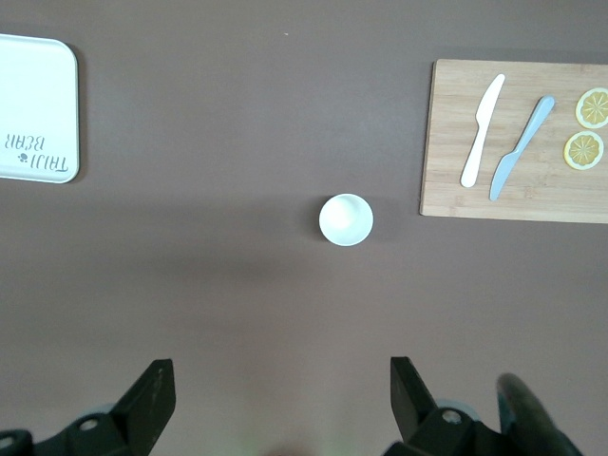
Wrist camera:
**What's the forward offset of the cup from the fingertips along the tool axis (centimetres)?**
42.3

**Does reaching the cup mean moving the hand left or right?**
right

